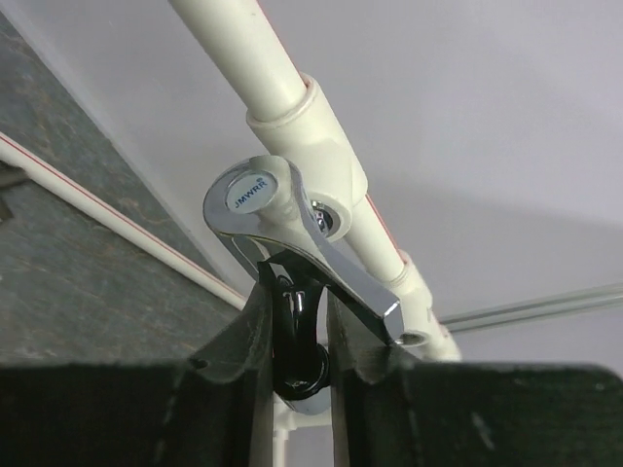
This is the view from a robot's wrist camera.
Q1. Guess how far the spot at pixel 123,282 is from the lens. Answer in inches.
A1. about 20.4in

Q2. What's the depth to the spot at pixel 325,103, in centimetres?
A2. about 15.7cm

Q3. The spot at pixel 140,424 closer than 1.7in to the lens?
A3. yes

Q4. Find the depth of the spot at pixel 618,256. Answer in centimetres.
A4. about 64.7cm

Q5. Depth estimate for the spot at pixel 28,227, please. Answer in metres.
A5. about 0.423m

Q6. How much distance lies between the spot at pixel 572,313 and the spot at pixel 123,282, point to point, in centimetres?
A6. about 77.3cm

